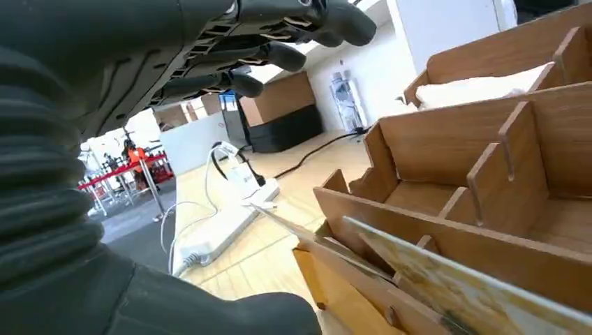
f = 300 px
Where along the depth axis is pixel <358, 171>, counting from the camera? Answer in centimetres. It's 50.6 centimetres away.
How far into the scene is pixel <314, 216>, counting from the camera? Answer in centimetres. It's 38.5 centimetres away.
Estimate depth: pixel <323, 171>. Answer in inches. Close to 23.6 inches.
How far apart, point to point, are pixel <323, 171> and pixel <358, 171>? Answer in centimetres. Just about 10.5 centimetres.
